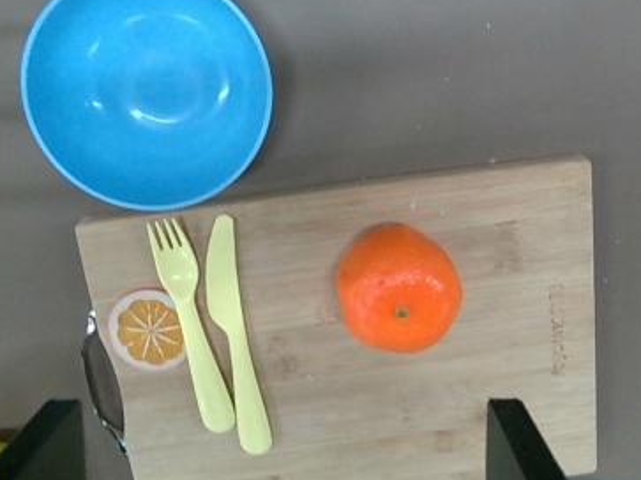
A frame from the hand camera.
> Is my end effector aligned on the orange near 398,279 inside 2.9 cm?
No
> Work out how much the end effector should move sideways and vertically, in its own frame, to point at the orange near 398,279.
Right: 4.8 cm, then down: 2.7 cm
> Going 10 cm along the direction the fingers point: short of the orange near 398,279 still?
Yes
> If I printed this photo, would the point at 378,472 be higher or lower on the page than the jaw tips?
Lower
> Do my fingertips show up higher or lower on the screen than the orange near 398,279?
Lower
